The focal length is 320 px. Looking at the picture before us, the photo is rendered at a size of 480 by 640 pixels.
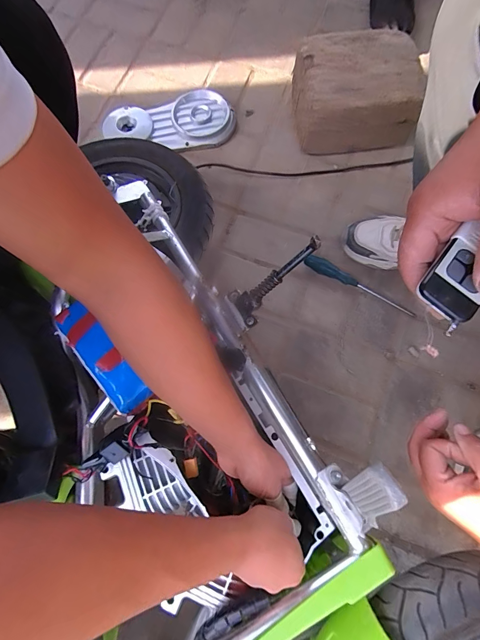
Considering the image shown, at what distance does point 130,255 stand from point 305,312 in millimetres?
453

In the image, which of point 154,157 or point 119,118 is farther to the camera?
point 119,118

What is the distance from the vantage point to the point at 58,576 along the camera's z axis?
0.194 meters

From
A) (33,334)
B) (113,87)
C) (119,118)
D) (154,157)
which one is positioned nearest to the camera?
(33,334)

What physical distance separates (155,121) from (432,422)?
2.638ft

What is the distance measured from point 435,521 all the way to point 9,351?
2.305ft

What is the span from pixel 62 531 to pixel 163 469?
193 mm

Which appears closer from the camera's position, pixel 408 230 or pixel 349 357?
pixel 408 230

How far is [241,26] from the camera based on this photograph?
89.5cm

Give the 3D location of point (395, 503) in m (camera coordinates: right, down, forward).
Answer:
(0.124, 0.146, 0.255)

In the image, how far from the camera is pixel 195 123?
29.41 inches

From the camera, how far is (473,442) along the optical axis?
12.42 inches

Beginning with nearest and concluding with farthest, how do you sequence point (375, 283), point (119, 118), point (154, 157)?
point (154, 157), point (375, 283), point (119, 118)

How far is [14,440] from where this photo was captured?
57.5 centimetres

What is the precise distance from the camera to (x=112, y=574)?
0.692 ft

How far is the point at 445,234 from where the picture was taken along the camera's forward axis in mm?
222

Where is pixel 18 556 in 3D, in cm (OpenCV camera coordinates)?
(-13.2, 14.1, 19.2)

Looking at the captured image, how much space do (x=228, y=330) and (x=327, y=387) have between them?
10.65 inches

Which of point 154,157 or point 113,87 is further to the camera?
point 113,87

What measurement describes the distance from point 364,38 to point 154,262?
0.730m

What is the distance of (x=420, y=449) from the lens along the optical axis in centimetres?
33.4

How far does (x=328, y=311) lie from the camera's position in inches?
25.52

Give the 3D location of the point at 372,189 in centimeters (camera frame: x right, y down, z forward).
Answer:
(30.3, -29.9, 73.7)
